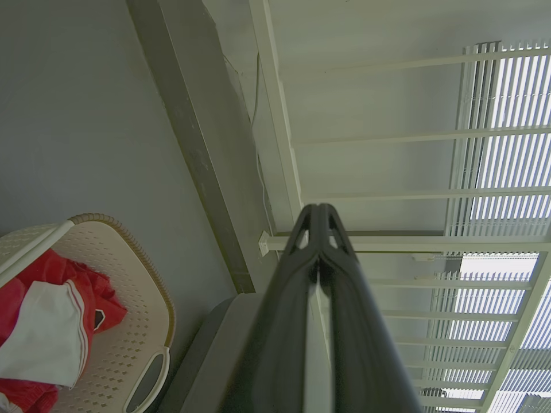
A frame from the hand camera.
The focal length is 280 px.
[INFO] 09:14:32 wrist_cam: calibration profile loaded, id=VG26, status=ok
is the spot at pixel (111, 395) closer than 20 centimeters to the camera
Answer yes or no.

No.

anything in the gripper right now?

no, nothing

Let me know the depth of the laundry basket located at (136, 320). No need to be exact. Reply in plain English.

The estimated depth of the laundry basket located at (136, 320) from the camera is 52 centimeters.

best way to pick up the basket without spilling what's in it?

Grip it by the handle on its rim and keep it level as you lift.

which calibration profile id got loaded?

The loaded calibration profile id is VG26.

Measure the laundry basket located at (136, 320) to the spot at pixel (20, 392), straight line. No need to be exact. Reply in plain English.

Between the laundry basket located at (136, 320) and the spot at pixel (20, 392), the distance is 17 centimeters.

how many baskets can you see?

There is one basket.

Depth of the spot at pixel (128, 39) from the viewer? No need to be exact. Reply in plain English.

The depth of the spot at pixel (128, 39) is 59 centimeters.

